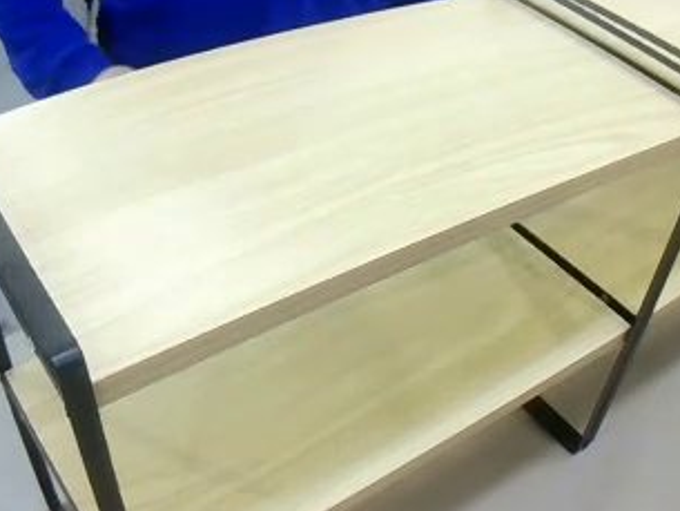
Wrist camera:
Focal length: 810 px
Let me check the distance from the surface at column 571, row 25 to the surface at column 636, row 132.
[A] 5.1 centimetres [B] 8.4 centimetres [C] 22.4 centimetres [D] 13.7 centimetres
D
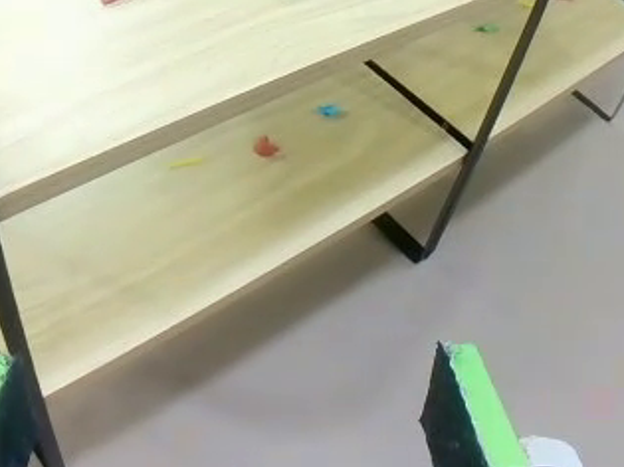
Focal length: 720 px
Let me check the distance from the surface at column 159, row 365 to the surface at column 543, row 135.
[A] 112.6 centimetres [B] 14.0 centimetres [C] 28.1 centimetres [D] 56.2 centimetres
D
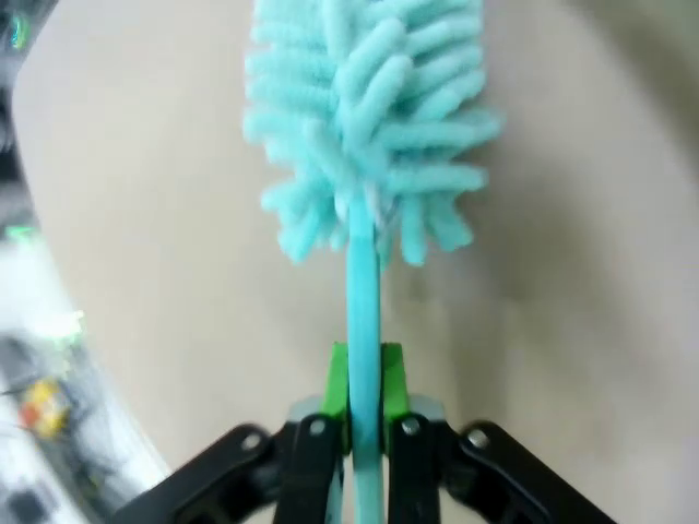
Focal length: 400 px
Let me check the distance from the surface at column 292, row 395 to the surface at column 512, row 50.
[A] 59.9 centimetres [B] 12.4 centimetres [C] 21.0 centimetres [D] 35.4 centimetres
C
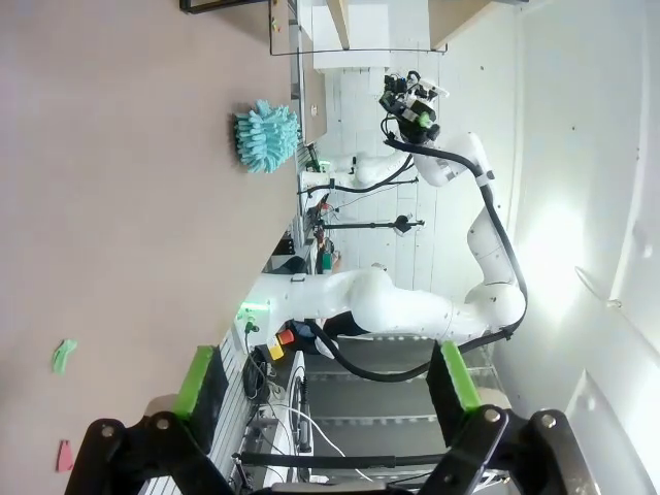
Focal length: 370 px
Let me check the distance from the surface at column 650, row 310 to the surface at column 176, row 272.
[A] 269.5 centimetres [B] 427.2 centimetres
A
